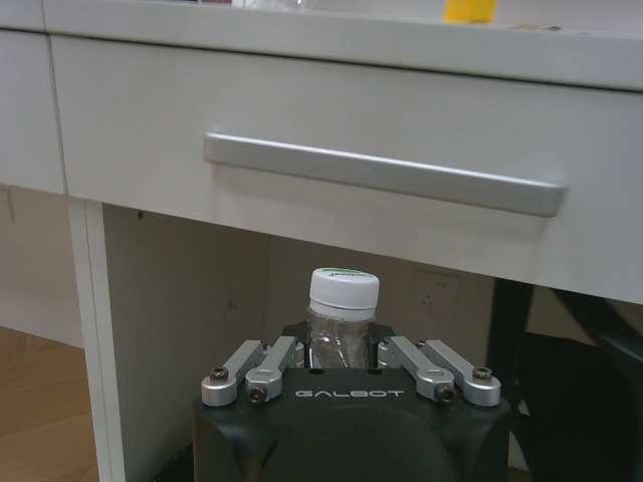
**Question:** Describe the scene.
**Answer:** A black and silver robot gripper holds a clear plastic bottle with a white cap in front of a white desk. The desk has a closed drawer with a long silver handle, and the space below it is open. A wall socket and some dark shapes are visible underneath, with wood-look flooring at the left.

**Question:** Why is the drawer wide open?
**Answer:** The drawer isn't open; it is closed.

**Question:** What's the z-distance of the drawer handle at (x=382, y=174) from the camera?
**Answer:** ~24.3 centimetres

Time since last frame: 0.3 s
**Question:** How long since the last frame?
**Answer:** It has been 0.3 s since the last frame.

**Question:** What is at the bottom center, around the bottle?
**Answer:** It is a black robot gripper with silver linkages.

